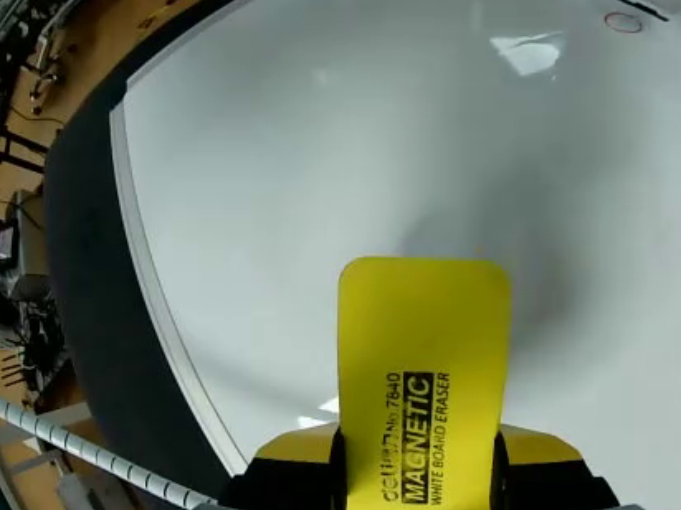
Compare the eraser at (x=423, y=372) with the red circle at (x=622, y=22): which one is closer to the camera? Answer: eraser
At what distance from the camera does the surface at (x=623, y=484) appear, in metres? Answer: 0.119
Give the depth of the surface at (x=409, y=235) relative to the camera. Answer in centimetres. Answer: 16.6
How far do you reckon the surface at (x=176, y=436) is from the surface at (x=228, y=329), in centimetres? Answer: 8.8
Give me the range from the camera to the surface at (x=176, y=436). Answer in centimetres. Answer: 18.6
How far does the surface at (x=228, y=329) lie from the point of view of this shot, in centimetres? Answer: 18.3
